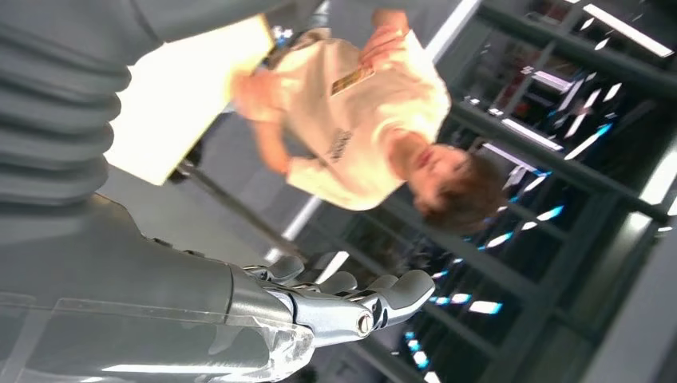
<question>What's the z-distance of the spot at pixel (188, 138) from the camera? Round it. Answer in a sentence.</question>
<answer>From the lens, the spot at pixel (188, 138) is about 74cm away.</answer>
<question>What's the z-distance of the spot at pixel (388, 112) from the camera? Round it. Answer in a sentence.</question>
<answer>From the lens, the spot at pixel (388, 112) is about 87cm away.</answer>
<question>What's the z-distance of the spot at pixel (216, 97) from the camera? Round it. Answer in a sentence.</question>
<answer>From the lens, the spot at pixel (216, 97) is about 74cm away.</answer>
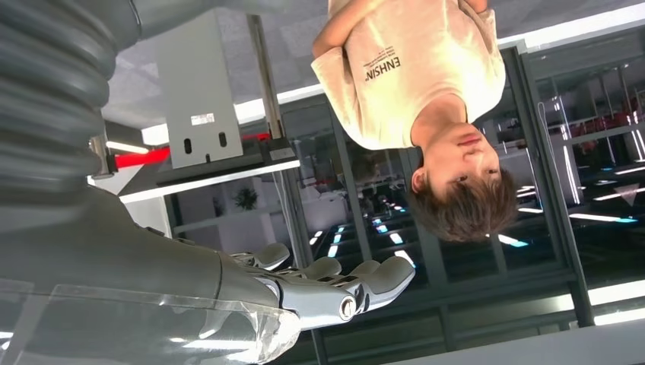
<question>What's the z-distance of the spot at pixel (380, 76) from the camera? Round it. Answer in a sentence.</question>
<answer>From the lens, the spot at pixel (380, 76) is about 84cm away.</answer>
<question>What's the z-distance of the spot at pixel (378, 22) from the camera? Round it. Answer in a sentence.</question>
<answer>From the lens, the spot at pixel (378, 22) is about 82cm away.</answer>
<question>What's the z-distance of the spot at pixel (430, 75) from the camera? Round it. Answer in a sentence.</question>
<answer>From the lens, the spot at pixel (430, 75) is about 80cm away.</answer>
